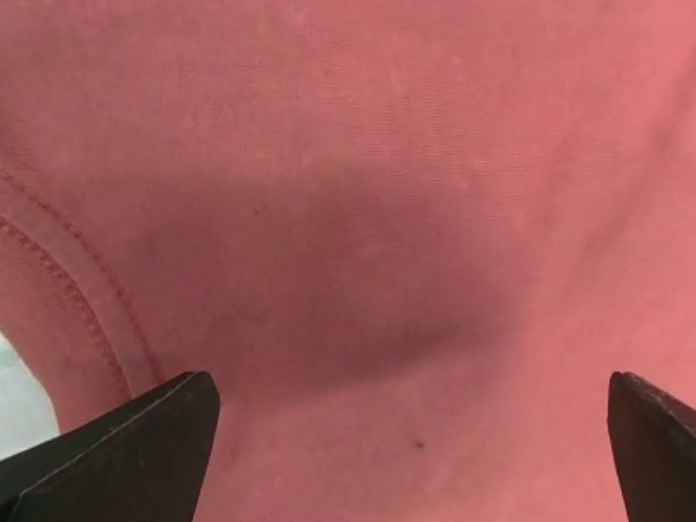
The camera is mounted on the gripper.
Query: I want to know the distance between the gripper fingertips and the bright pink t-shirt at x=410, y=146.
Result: Approx. 56 millimetres.
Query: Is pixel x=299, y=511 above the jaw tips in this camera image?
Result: No.
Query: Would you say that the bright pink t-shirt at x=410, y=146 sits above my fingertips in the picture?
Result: Yes.
